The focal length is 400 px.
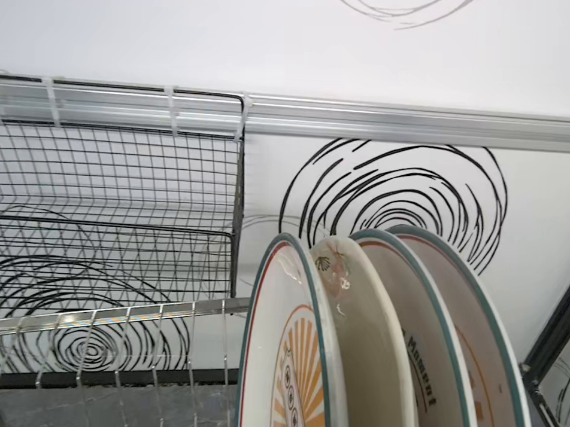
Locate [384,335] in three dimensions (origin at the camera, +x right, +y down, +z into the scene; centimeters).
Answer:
(3.9, 4.4, 14.9)

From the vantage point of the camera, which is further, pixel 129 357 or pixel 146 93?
pixel 129 357

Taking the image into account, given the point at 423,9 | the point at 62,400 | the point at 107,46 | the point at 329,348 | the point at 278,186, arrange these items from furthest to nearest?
the point at 62,400
the point at 278,186
the point at 107,46
the point at 423,9
the point at 329,348

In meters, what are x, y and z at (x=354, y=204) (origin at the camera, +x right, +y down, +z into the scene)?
(0.094, -0.011, 0.523)

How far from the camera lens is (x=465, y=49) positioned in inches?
16.24

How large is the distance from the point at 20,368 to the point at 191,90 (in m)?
0.533

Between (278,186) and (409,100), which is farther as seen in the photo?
(278,186)

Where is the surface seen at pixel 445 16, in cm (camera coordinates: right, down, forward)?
(16.4, -18.7, 39.7)

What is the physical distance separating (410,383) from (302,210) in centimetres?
40.0

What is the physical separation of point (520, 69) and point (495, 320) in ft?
1.238

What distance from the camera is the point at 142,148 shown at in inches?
17.80

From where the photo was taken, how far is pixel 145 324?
64.1 centimetres

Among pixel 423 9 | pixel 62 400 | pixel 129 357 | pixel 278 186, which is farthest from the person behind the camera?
pixel 129 357

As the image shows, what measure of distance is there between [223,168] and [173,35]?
0.442 ft

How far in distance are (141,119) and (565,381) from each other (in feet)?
2.449

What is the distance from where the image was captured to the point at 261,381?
0.901 ft

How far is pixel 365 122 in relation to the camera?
0.439 m

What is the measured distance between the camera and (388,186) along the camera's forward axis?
1.671 ft

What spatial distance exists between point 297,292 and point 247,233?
32.1 cm

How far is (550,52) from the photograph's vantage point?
0.412 m

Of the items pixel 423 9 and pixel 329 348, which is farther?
pixel 423 9

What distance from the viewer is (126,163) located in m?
0.469

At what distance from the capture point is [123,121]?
16.73 inches
